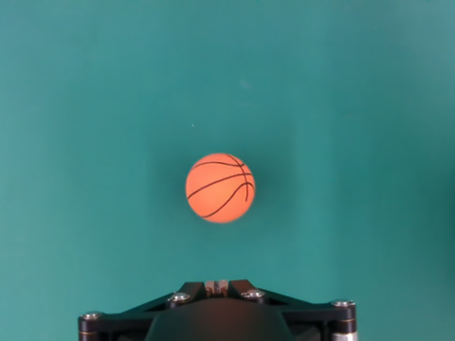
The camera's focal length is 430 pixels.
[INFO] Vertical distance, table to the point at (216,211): 5.2 centimeters
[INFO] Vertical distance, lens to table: 41.2 centimeters
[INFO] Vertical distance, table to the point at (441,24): 0.0 centimeters
